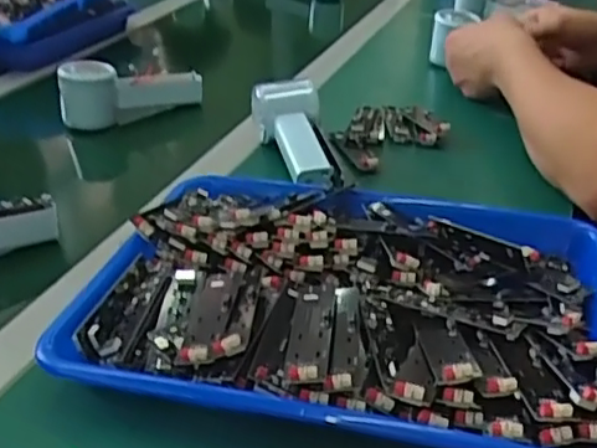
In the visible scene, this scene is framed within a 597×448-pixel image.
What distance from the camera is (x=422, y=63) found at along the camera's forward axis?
94.6 cm

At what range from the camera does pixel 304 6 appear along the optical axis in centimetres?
130.2

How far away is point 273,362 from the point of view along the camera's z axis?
41.7cm

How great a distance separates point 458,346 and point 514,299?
75 mm

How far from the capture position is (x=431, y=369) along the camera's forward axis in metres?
0.402

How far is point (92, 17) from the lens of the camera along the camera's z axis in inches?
39.32

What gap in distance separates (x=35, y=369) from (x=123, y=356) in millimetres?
49

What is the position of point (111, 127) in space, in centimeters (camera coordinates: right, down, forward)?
(-20.0, -10.3, 80.0)

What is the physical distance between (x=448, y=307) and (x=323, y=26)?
953 mm

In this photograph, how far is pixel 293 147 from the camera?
0.666m

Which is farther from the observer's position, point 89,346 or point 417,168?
point 417,168

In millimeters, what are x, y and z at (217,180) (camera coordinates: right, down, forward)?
(-65, -35, 605)

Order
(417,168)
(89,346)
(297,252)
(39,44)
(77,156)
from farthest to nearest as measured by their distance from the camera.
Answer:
(39,44) → (77,156) → (417,168) → (297,252) → (89,346)

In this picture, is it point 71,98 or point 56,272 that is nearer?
point 56,272

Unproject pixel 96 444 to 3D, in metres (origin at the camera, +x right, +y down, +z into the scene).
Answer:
(-0.115, 0.126, 0.424)

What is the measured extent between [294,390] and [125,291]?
15.2 centimetres

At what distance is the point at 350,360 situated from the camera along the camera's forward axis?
0.407m

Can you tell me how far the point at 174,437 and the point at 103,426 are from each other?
0.040 meters

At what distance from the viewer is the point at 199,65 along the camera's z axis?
172.0cm

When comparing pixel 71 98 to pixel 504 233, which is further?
pixel 71 98

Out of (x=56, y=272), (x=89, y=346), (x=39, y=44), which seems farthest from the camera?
(x=39, y=44)

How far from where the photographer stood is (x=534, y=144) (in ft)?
2.133

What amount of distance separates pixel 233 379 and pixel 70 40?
710mm
